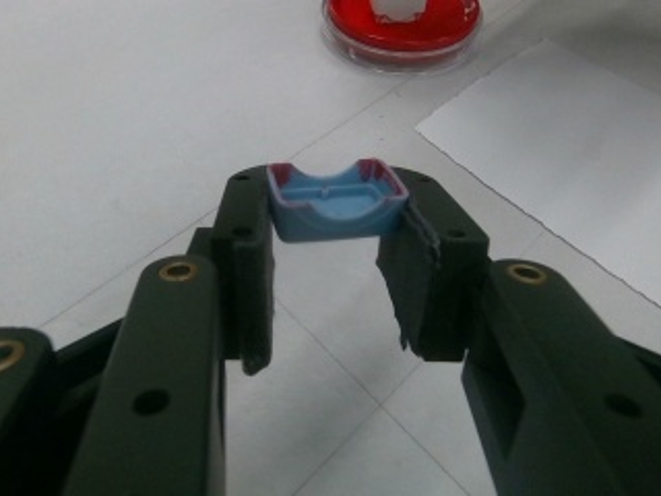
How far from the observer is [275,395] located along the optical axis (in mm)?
134

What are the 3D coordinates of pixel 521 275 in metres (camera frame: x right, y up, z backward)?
(0.031, -0.004, -0.074)

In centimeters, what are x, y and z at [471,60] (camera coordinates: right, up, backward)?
(7.0, 9.3, -22.7)

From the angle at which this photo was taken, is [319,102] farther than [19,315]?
Yes

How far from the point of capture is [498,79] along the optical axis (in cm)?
22.0

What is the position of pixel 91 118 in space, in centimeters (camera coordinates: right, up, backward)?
(-10.8, 5.8, -19.4)

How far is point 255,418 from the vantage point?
130 mm

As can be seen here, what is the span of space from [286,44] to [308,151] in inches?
3.04

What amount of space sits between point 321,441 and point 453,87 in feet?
0.553

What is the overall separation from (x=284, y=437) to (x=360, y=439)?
0.072 ft

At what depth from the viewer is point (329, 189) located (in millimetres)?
82

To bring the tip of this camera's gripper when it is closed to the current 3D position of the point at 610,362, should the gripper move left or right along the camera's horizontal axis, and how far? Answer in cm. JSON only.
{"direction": "right", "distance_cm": 3.7}

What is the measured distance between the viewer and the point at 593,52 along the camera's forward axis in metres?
0.235

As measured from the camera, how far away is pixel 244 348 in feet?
0.255

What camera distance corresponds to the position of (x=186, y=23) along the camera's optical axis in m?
0.236

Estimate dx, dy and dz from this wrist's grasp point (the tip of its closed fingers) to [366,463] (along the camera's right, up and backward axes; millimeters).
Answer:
(13, -65, -18)

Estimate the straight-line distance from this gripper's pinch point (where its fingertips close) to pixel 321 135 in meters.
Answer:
0.098

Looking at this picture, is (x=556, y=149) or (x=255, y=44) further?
(x=255, y=44)

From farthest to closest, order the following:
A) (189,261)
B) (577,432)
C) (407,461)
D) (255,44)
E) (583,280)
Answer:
1. (255,44)
2. (583,280)
3. (407,461)
4. (189,261)
5. (577,432)

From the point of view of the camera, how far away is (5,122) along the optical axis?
0.624 feet

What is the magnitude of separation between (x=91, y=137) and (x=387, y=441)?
0.169 meters

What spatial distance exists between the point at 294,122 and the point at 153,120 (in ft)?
0.207

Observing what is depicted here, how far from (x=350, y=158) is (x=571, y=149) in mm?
94

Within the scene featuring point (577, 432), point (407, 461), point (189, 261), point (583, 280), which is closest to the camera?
point (577, 432)

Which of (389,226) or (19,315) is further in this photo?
(19,315)

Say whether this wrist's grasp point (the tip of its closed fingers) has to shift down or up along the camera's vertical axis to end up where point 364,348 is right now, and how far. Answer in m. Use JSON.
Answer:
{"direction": "down", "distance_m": 0.037}

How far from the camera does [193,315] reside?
0.061 meters
